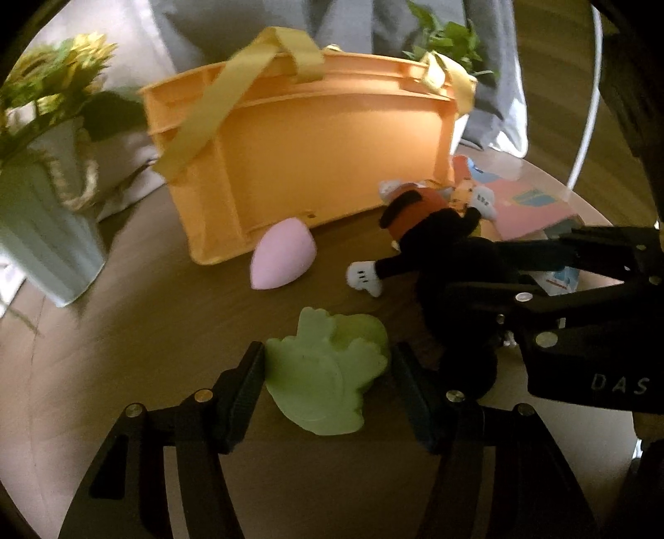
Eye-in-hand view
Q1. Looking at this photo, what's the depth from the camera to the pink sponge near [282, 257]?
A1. 155 mm

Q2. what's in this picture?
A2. A wrist-camera view of a wooden table with an orange basket with yellow ribbon handles, a pink egg-shaped sponge, a green object between black gripper jaws, a plush toy and potted flowers.

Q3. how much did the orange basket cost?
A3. Can't tell the basket's price from the photo.

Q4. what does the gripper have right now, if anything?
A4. a light green, bumpy-shaped object

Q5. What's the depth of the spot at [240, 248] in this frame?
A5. 176 mm

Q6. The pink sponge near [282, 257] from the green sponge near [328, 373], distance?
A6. 83 mm

